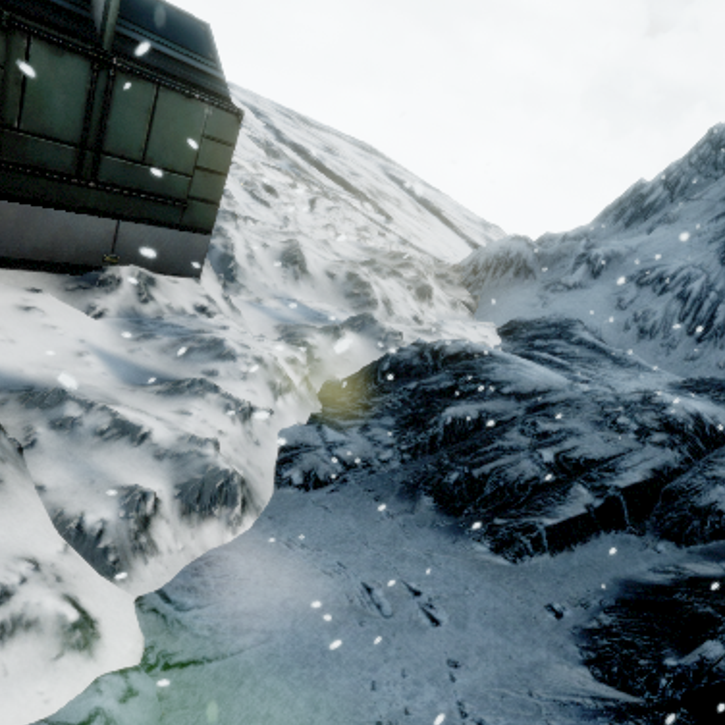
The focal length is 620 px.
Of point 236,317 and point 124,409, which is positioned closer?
point 124,409

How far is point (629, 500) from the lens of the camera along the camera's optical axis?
698 centimetres

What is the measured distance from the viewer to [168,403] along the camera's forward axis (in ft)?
21.3

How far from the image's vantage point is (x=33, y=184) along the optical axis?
7.58 meters

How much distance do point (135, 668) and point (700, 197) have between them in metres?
25.0

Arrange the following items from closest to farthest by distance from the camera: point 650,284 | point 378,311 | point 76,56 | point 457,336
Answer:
point 76,56 < point 378,311 < point 457,336 < point 650,284

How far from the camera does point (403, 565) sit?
578 centimetres

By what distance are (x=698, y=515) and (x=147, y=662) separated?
5986 millimetres

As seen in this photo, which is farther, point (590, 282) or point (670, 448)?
point (590, 282)

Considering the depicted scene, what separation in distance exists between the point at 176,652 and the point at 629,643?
3737mm

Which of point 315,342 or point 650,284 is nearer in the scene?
point 315,342

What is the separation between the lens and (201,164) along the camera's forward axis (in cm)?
954

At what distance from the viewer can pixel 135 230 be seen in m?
9.04

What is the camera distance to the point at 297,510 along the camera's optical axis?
6370mm

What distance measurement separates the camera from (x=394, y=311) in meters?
15.3

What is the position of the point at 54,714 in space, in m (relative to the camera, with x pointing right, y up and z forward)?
(-1.99, -2.26, 3.49)

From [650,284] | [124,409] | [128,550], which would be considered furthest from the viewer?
[650,284]

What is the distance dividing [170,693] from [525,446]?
204 inches

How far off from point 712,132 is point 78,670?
91.1ft

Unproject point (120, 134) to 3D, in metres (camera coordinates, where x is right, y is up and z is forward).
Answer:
(-3.17, 2.90, 8.28)

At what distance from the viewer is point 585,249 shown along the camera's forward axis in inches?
921

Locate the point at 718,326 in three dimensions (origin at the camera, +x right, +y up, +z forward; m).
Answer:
(10.09, 0.82, 19.46)

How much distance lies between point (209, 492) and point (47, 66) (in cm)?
528
